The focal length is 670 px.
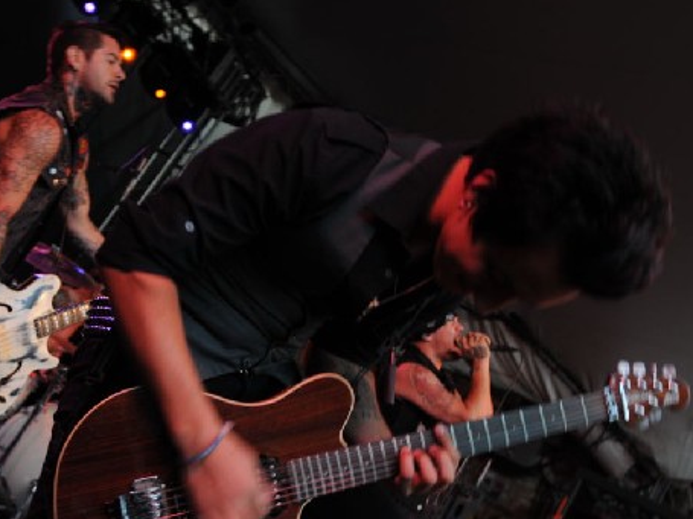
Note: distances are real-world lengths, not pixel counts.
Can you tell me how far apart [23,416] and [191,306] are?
2.83 m

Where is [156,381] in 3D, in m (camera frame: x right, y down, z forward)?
(-0.42, 0.27, 1.47)

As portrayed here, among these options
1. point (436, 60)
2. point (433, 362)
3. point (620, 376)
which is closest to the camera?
point (620, 376)

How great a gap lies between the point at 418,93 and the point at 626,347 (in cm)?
292

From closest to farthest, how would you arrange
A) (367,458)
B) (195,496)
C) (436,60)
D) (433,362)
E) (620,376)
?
(195,496) < (367,458) < (620,376) < (433,362) < (436,60)

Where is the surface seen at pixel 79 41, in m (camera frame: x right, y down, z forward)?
(-1.54, -1.26, 3.85)

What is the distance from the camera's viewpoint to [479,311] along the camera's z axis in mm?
1900

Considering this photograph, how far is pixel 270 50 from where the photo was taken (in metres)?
6.86

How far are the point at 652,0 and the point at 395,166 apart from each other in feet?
9.61

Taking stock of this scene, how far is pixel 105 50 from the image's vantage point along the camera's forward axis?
3929 mm

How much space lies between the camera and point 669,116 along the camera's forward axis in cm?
440

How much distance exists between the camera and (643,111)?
4500 millimetres

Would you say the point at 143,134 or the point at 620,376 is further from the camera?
the point at 143,134

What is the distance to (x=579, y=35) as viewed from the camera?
4.34 m

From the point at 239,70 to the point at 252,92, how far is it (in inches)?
11.7

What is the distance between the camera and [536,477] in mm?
8160

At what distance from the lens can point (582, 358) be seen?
21.4 ft

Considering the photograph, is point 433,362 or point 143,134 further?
point 143,134

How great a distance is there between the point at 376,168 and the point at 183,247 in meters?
0.53

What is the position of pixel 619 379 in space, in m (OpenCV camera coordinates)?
(1.19, 0.53, 2.97)

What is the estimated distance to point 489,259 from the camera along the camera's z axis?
62.0 inches

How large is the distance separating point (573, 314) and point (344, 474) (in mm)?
4552

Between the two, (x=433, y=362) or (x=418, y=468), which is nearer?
(x=418, y=468)
